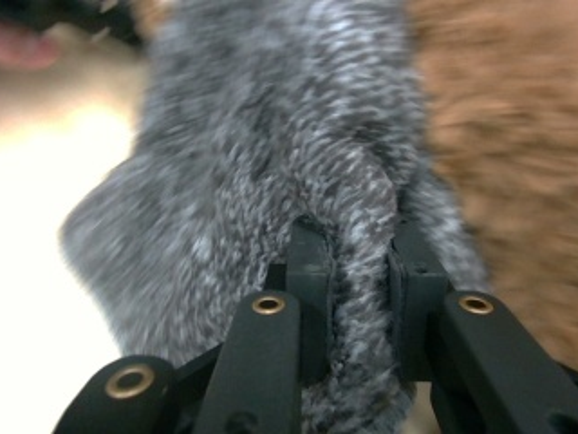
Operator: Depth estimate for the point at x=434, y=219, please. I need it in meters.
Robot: Approximately 0.091 meters.
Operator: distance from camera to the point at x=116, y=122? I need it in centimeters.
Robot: Maybe 21.0 centimeters.
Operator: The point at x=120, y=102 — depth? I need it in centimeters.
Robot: It's roughly 21.5 centimeters from the lens.
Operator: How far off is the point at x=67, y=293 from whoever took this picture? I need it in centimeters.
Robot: It's about 17.8 centimeters away.
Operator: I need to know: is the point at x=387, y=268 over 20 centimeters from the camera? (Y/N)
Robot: N
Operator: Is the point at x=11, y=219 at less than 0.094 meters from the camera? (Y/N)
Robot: N
